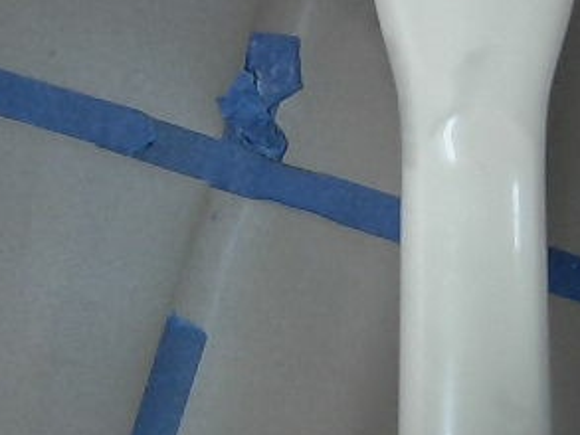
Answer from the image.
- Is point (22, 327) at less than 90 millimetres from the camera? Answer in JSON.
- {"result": false}
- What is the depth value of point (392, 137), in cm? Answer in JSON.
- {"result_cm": 20.2}
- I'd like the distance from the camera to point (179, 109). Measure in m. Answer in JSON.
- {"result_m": 0.207}
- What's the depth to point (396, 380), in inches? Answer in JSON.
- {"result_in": 8.3}
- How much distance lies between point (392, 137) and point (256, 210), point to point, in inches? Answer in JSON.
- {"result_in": 1.4}
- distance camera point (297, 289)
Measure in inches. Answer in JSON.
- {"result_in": 8.2}
